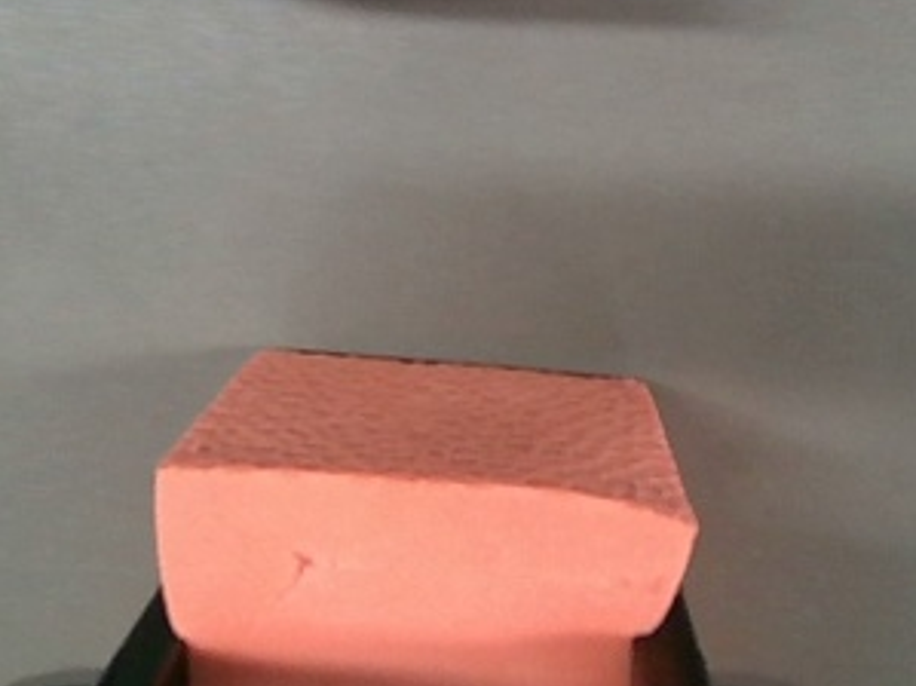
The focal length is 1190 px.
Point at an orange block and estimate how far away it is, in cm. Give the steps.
Position in the image: (415, 555)
Edge pixels: (187, 641), (625, 644)
Apparent span = √((625 − 187)² + (644 − 641)²) = 438 px
True span ≈ 4.9 cm
Depth = focal length × true span ÷ apparent span = 1190 × 4.9 ÷ 438 = 13.3 cm
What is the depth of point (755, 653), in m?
0.192
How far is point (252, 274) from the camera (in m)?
0.189
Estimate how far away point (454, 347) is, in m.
0.189
